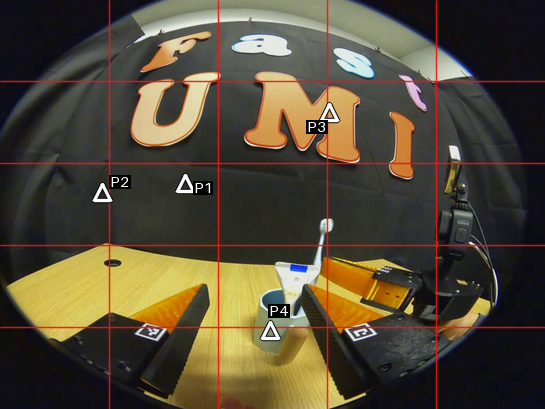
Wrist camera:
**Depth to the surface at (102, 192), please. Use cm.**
approximately 45.4 cm

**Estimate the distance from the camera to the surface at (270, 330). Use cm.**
approximately 20.1 cm

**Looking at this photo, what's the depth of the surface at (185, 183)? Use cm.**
approximately 51.7 cm

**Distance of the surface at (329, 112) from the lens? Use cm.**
approximately 54.2 cm

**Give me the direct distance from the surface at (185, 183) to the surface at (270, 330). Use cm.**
approximately 50.1 cm

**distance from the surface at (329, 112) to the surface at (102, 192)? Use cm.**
approximately 89.7 cm

